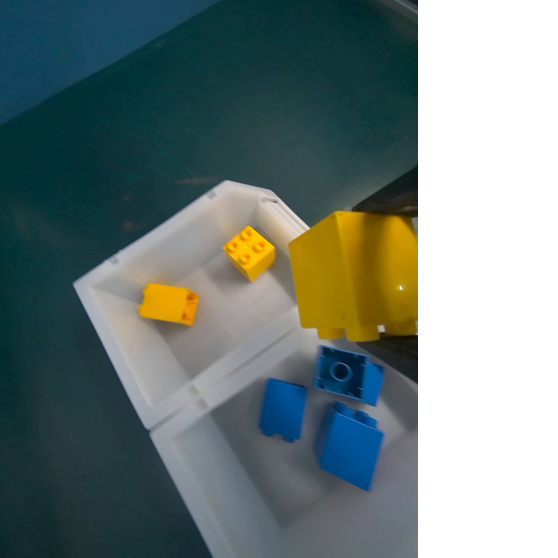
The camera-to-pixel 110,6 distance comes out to 13.6 inches.
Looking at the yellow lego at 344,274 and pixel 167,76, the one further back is pixel 167,76.
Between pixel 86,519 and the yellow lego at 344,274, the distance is 11.5 inches.
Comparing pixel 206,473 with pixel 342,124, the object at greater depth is pixel 342,124.
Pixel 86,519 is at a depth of 8.4 inches.
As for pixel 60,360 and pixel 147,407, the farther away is pixel 60,360.
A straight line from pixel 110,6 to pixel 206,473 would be 22.4 inches long.
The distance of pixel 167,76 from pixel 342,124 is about 9.7 inches.
